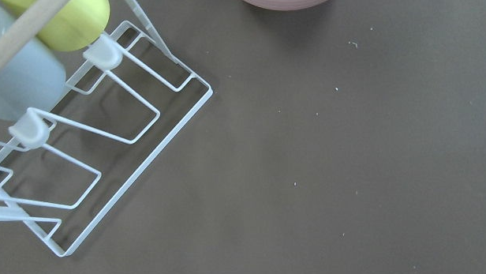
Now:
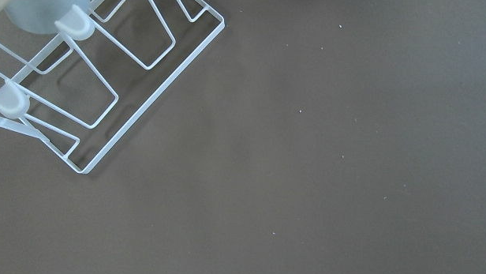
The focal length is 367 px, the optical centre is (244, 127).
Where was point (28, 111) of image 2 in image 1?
[9, 192]
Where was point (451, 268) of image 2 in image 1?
out of view
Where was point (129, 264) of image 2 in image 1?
out of view
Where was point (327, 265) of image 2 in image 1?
out of view
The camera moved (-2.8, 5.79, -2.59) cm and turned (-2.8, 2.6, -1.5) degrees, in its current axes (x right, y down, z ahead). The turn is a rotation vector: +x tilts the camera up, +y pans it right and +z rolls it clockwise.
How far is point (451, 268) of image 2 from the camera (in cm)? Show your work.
In image 1: out of view, so can't triangulate
Depth ≈ 37.0 cm
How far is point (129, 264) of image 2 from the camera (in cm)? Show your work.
In image 1: out of view, so can't triangulate
Depth ≈ 37.3 cm
